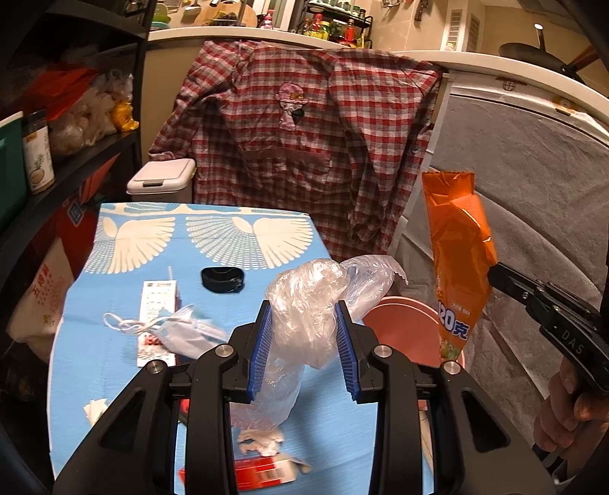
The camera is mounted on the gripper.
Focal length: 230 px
Guess how far the plaid shirt at [305, 133] is from the lens. In metres, please.
0.654

Say the depth of the drink carton at [158, 305]. In metres, please.
0.244

Is the pink bin at [404, 324] nearer than 0.8 m to the camera or not?
yes

Which of the white lidded bin at [162, 177] and the orange wrapper at [457, 248] is the camera farther from?
white lidded bin

Work out how far the face mask at [179, 335] is from point [190, 74]. In metres, please.
0.762

The face mask at [179, 335] or point [190, 74], farther from camera?
point [190, 74]

Compute the depth of the blue table at [114, 305] in camera coordinates. In metres, please.
0.257

I need to know if point [348, 194] is closer than 2 m to the camera.
yes

